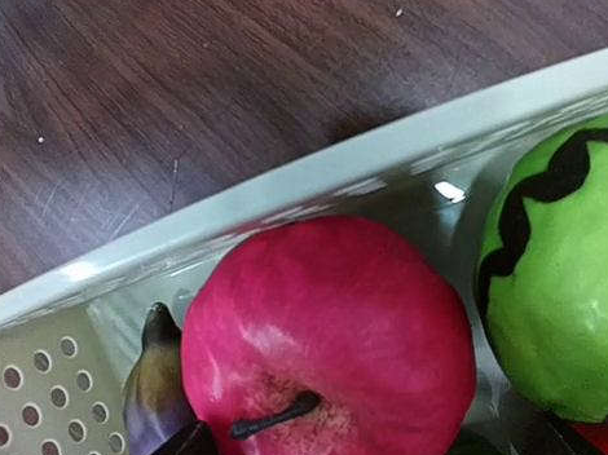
Operator: is the gripper more than 1.2 cm off target relative to the food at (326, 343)?
Robot: Yep.
Operator: Going by the image alone, is the food on the right or the left of the basket at (39, 361)?
Robot: Right.
Operator: Would going 5 cm forward leave the gripper's fingertips short of the basket at (39, 361)?
Robot: Nope.
